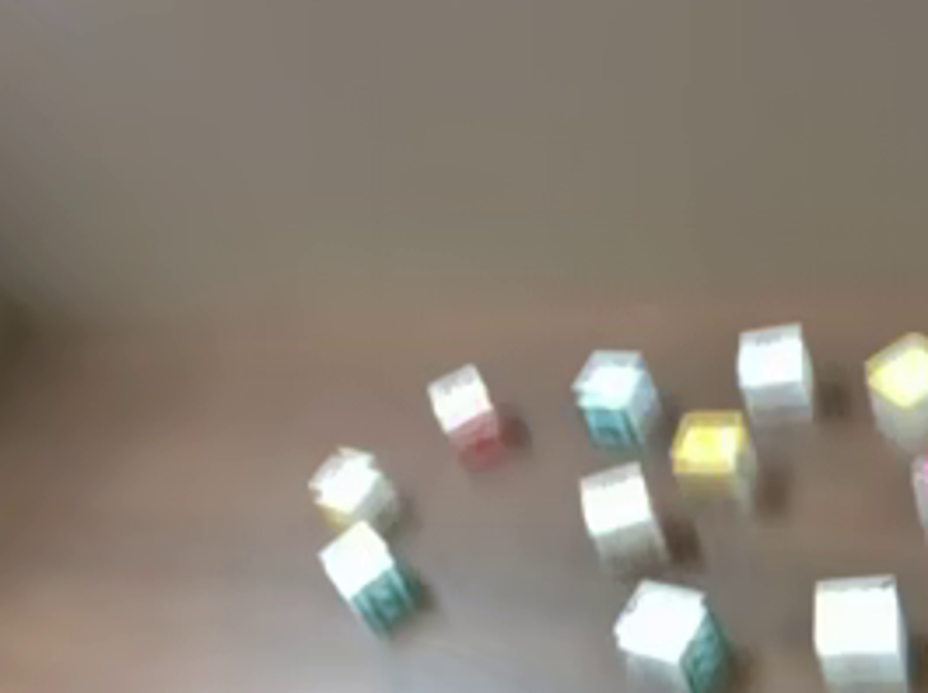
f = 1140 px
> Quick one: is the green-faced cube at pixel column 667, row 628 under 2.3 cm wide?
no
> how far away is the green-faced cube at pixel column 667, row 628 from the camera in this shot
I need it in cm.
~45.8 cm
